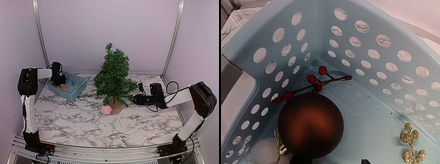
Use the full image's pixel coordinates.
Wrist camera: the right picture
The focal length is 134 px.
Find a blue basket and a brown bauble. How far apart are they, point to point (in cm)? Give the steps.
Blue basket: at (394, 78), depth ≈ 9.1 cm
Brown bauble: at (310, 125), depth ≈ 8.8 cm
Difference in the image plane ≈ 6.9 cm
Depth difference = 9.1 - 8.8 = 0.3 cm
Straight-line distance = √(difference in the image plane² + depth difference²) = √(6.9² + 0.3²) = 6.9 cm
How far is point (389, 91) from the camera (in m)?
0.110
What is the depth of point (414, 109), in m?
0.105
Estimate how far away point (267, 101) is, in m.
0.095
